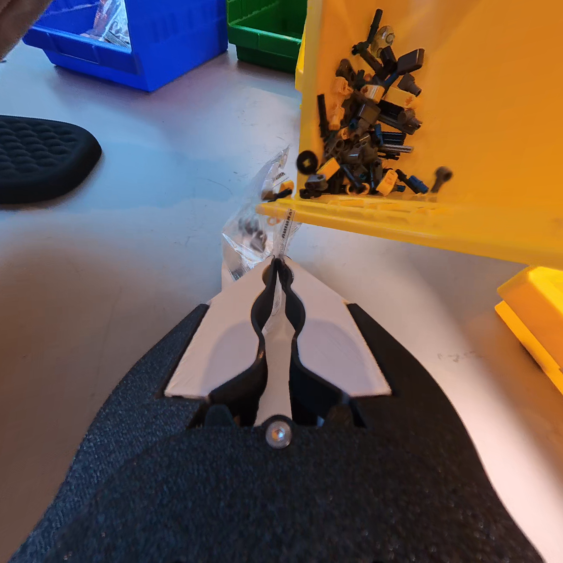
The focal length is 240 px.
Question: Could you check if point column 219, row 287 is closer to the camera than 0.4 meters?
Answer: Yes

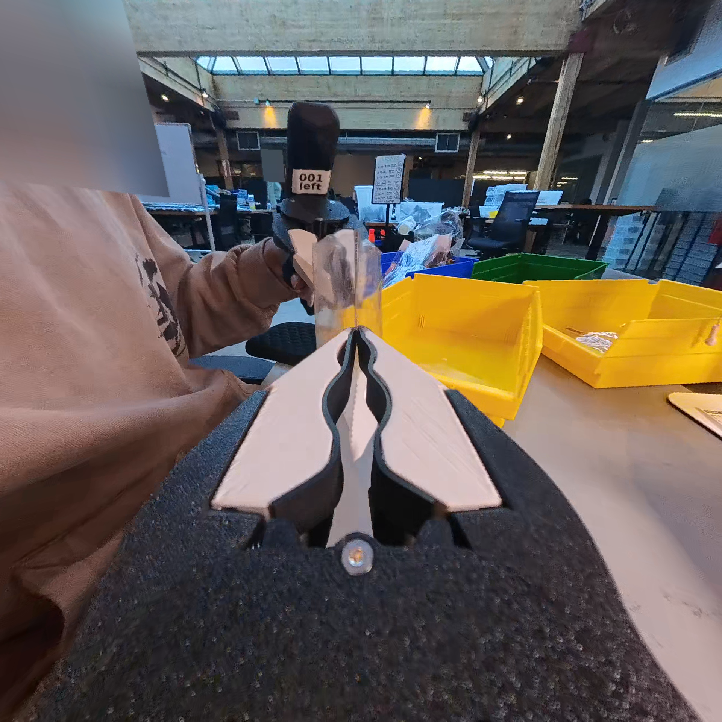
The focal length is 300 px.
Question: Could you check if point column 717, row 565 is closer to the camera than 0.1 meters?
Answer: No

